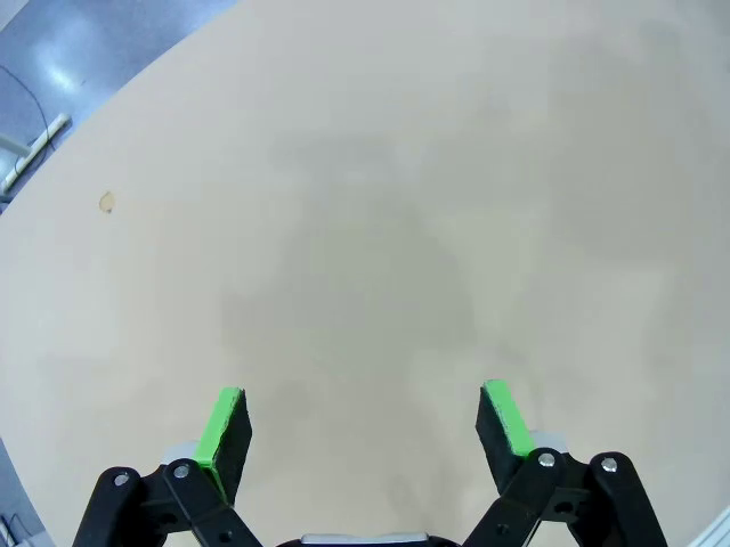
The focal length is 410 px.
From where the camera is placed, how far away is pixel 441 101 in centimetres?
26.8

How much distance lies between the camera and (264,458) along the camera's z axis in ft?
0.829

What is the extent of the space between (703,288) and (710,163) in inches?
4.16

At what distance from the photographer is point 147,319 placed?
0.896ft

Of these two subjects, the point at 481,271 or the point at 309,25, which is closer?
the point at 481,271

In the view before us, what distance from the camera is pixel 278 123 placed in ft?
0.916

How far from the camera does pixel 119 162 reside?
0.293m

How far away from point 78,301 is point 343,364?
0.744 feet

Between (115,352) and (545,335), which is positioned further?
(115,352)

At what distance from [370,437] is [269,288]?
115mm

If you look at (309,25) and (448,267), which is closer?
(448,267)

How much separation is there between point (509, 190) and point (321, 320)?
0.148 meters

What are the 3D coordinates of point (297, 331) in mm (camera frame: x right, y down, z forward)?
(-43, 32, 260)

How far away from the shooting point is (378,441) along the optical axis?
246 millimetres

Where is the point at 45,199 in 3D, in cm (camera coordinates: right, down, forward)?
(-30.0, -7.6, 30.1)

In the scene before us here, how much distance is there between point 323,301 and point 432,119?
0.144 meters

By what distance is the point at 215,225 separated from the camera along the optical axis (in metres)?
0.275

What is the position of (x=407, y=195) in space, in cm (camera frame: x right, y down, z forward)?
(2.8, -5.5, 26.3)

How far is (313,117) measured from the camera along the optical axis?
27.7 cm

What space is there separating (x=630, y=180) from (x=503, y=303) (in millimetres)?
134

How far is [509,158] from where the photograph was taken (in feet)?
0.847
